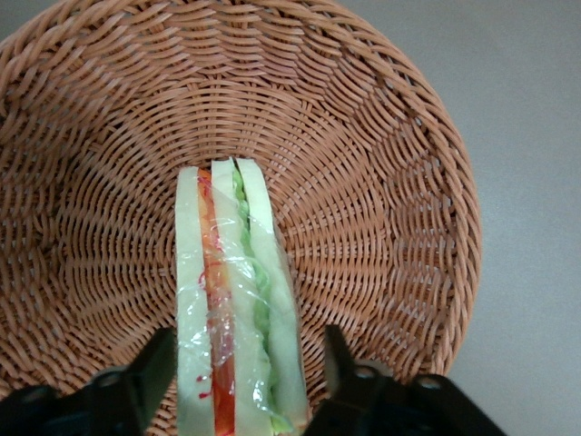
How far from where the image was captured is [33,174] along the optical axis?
203 mm

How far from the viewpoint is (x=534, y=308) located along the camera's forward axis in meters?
0.26

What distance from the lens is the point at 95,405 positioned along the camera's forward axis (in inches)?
3.80

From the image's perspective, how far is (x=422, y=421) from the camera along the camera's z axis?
0.10m

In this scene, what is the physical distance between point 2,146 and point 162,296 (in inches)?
4.72

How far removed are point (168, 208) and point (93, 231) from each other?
4.9cm

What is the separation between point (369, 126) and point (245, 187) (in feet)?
0.27

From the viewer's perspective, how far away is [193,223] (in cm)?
16.5

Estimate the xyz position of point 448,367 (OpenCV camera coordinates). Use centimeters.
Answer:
(8.9, 8.3, 20.1)

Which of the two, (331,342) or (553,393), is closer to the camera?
(331,342)

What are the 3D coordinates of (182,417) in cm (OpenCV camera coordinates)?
(-3.9, 6.8, 12.3)

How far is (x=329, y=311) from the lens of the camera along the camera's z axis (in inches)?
9.19

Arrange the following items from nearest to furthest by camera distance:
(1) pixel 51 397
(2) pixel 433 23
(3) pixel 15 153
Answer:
(1) pixel 51 397
(3) pixel 15 153
(2) pixel 433 23

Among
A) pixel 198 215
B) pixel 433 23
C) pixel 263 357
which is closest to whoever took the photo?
pixel 263 357

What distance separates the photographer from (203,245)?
15.9 centimetres

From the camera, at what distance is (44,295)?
0.22m

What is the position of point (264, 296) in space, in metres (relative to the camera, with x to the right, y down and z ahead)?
(-0.012, 0.031, 0.149)

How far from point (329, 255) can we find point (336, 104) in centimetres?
9.3

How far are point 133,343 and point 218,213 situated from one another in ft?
0.42

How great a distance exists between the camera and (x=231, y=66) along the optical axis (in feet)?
0.68

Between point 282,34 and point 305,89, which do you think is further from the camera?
point 305,89

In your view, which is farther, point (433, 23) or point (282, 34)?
point (433, 23)

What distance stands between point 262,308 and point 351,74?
0.13 metres
